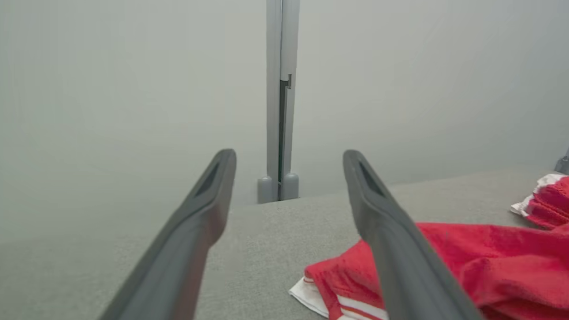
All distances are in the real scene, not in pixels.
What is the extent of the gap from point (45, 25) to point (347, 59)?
604 millimetres

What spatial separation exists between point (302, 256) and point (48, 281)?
27.4cm

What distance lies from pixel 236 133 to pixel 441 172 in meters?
0.645

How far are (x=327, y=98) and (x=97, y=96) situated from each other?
49.6 centimetres

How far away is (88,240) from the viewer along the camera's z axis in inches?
14.62

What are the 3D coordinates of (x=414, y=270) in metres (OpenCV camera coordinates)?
(0.029, 0.024, 0.063)

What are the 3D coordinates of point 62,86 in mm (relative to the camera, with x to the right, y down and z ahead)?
(-436, -145, 552)

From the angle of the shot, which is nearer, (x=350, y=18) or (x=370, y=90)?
(x=350, y=18)

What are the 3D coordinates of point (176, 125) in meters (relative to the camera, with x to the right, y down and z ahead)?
(-0.241, -0.076, 0.635)

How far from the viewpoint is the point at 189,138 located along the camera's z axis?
2.144ft

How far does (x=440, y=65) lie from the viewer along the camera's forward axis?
69.8 cm

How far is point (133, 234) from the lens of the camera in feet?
1.250

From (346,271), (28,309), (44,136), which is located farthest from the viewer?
(44,136)

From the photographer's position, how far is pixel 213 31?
1.843 ft

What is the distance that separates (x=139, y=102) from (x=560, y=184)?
0.757 metres

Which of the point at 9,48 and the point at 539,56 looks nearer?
the point at 9,48

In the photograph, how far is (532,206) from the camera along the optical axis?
369mm

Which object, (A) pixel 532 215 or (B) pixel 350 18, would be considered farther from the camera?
(B) pixel 350 18

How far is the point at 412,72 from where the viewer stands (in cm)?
69.2

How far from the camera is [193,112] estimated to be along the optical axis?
2.063ft

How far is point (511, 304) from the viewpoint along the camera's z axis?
0.182m

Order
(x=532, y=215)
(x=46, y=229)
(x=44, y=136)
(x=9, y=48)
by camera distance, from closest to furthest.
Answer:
(x=532, y=215) → (x=9, y=48) → (x=44, y=136) → (x=46, y=229)

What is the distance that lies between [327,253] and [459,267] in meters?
0.154
